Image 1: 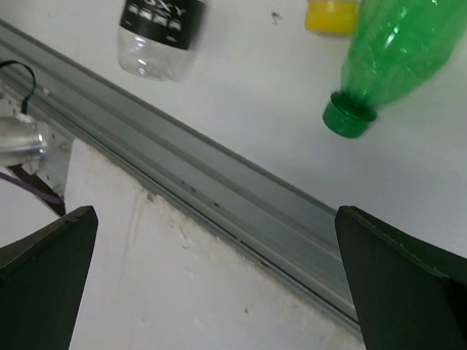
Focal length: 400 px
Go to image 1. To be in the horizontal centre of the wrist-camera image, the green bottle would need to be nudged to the left.
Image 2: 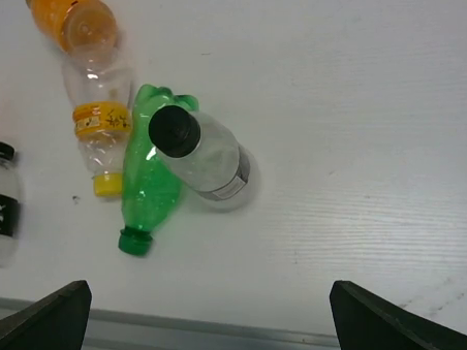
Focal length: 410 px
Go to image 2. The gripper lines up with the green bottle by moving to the left.
